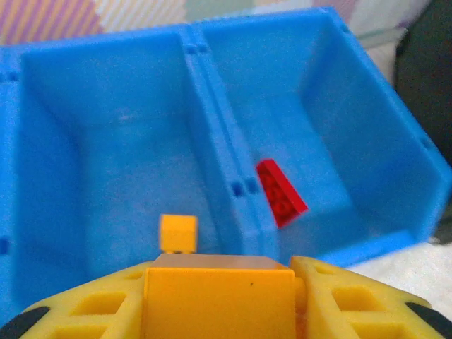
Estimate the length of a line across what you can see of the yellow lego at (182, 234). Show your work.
Physical size ≈ 3.3 cm
Edge pixels: (159, 234), (196, 234)
Size in the image = 196 - 159 = 37 px
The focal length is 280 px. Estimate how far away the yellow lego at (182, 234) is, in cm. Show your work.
Depth = focal length × physical size / size in the image = 280 × 3.3 / 37 = 25.0 cm
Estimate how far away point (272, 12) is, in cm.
34.7
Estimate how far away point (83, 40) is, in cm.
23.6
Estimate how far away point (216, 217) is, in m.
0.258
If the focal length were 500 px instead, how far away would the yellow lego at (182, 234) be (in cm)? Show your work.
Depth = focal length × physical size / size in the image = 500 × 3.3 / 37 = 44.6 cm
